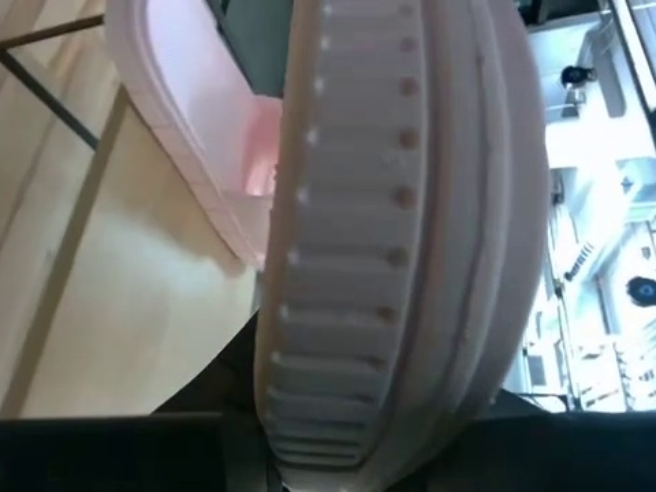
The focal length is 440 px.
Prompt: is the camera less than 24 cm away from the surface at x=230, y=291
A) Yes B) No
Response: B

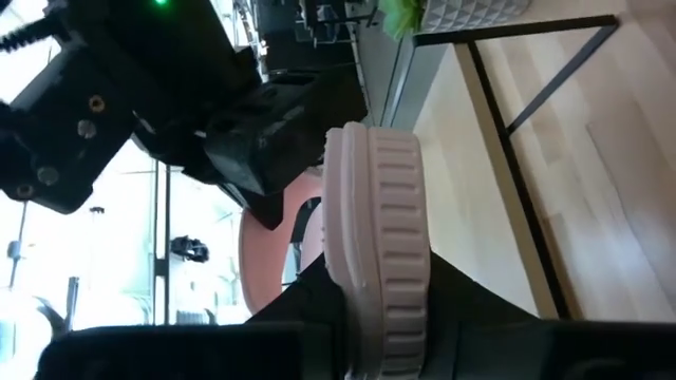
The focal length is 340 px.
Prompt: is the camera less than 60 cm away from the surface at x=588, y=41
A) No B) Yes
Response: B

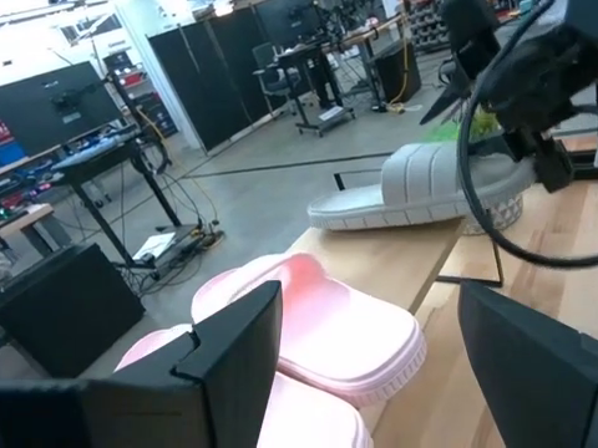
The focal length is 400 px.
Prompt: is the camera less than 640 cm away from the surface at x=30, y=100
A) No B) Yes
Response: B

